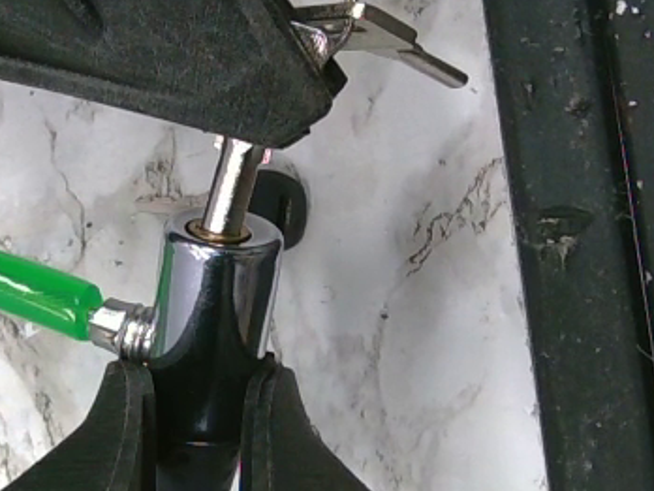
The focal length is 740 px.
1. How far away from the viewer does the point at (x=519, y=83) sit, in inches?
8.8
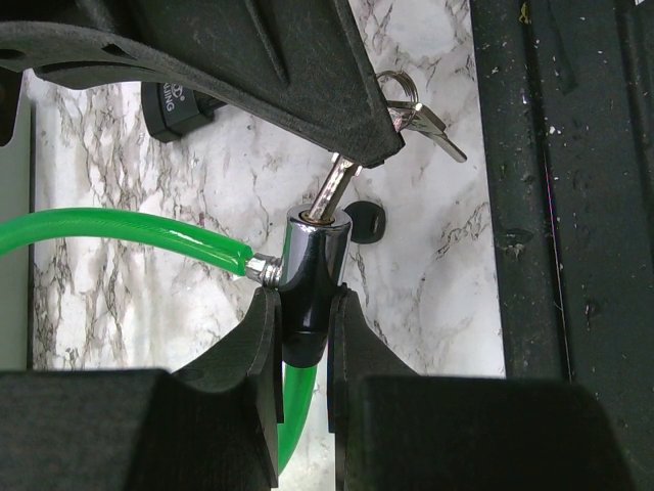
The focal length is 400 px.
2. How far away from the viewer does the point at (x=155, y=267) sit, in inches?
12.8
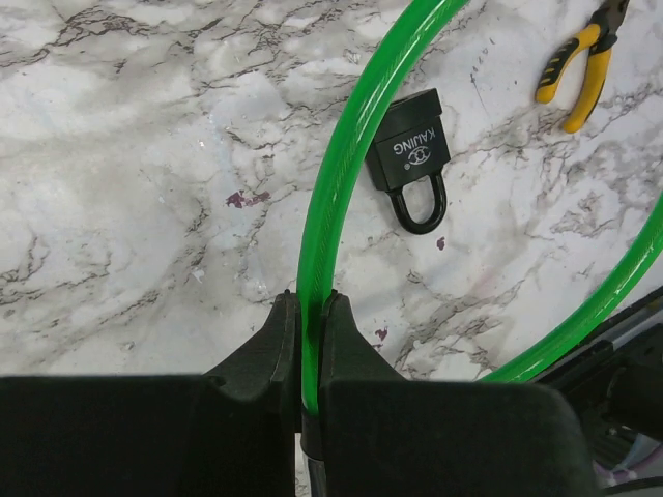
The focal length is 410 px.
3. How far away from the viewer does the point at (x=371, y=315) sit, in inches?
11.0
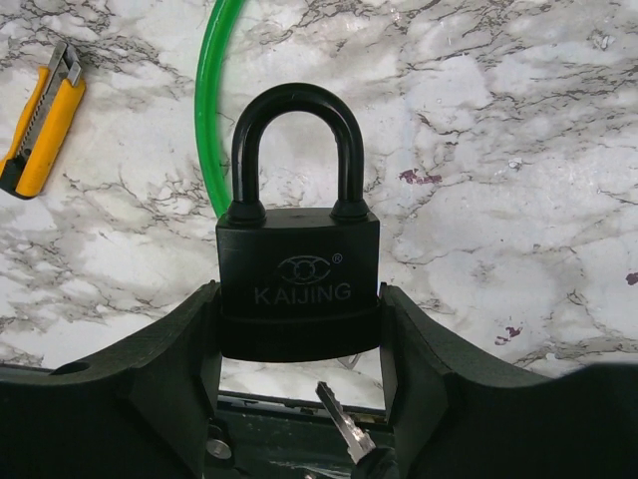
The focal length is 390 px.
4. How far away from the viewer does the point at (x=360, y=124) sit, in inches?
9.4
